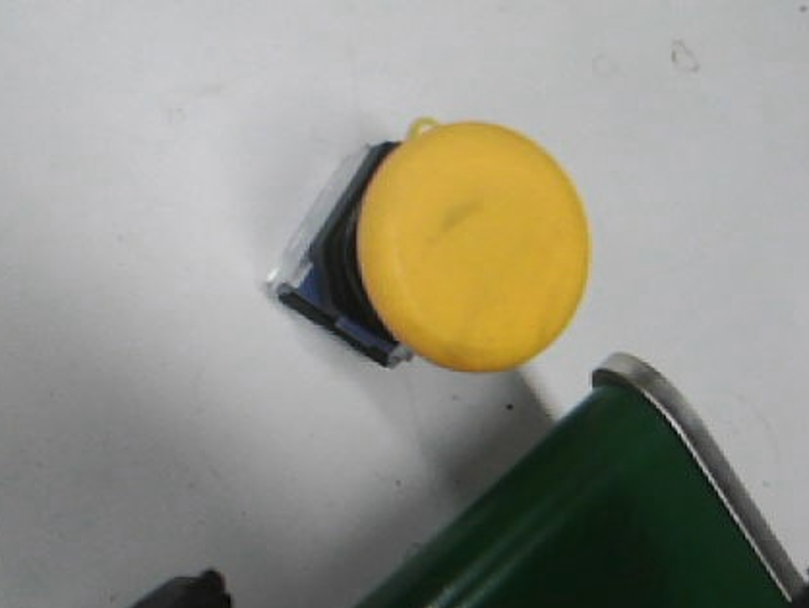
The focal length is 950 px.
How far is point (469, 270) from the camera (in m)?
0.146
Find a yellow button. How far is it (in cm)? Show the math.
Location: (473, 223)
Opposite edges: (473, 122), (473, 370)
Size in pixels = 370 - 122 = 248 px
Actual size ≈ 3.8 cm
Depth = focal length * actual size / size in pixels = 950 * 3.8 / 248 = 14.6 cm
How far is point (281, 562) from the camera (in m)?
0.212
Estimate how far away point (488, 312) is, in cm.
14.8
